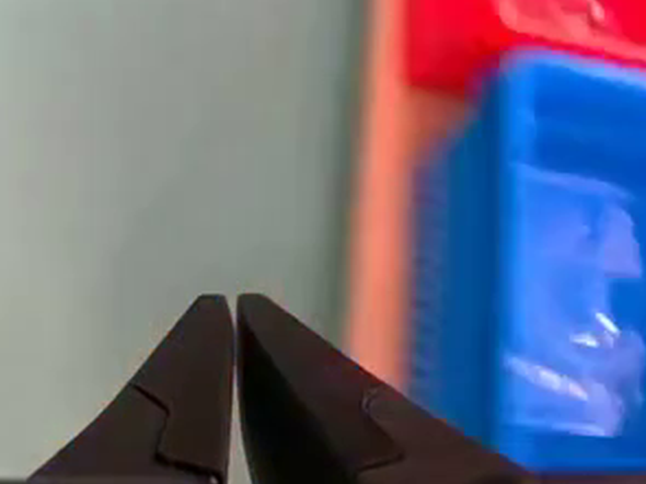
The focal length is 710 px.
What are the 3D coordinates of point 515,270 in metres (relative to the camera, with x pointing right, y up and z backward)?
(0.046, -0.007, -0.189)

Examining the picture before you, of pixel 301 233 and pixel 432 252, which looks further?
pixel 301 233

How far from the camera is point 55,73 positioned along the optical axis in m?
0.239

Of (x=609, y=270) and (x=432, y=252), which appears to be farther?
(x=609, y=270)

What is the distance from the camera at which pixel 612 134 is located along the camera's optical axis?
0.242 meters

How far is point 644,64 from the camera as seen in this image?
0.219 meters

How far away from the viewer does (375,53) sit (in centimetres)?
25.2

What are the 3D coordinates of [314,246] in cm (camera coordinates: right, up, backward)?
(-0.4, -0.1, -27.6)

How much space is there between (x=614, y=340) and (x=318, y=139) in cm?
12.4

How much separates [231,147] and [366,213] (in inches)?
2.24

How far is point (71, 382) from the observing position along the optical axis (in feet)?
0.769

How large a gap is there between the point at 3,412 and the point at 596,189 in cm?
21.9

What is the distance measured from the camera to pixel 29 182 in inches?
9.16

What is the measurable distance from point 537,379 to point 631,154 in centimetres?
8.0

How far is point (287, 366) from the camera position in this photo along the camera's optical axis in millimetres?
81

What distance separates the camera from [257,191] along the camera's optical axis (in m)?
0.268

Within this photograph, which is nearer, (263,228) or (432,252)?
(432,252)

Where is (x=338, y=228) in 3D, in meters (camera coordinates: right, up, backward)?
(0.005, 0.005, -0.280)

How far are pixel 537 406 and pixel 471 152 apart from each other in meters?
0.096

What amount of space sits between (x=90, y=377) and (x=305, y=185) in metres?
0.106

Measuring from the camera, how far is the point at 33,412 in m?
0.228
